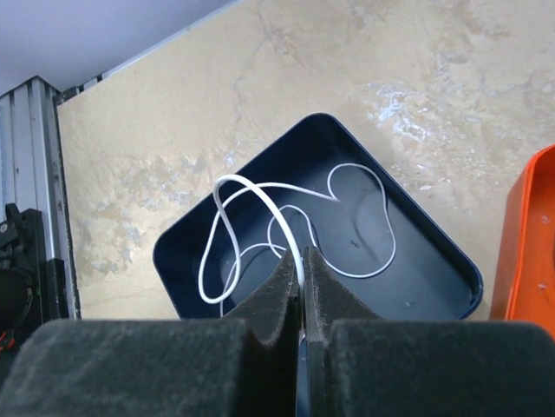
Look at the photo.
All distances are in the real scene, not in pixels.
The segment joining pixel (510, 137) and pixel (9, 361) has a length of 50 cm.
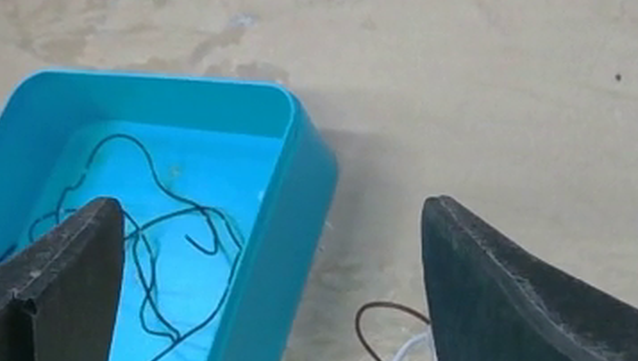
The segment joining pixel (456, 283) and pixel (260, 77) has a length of 34 cm.
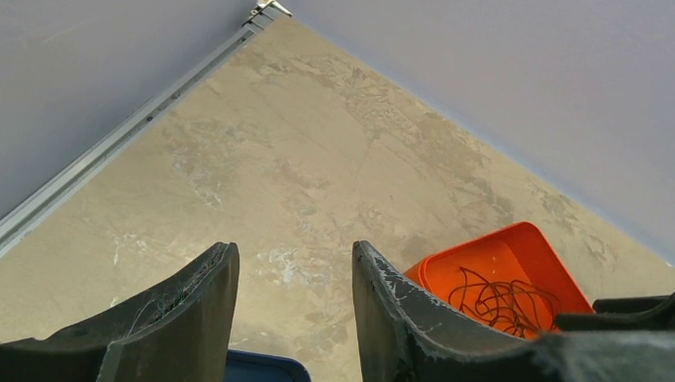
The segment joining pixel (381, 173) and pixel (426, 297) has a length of 47 cm.
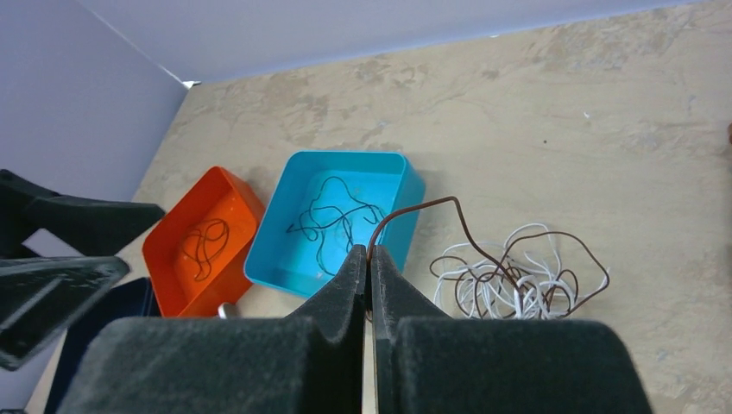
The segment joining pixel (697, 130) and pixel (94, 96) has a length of 97 cm.
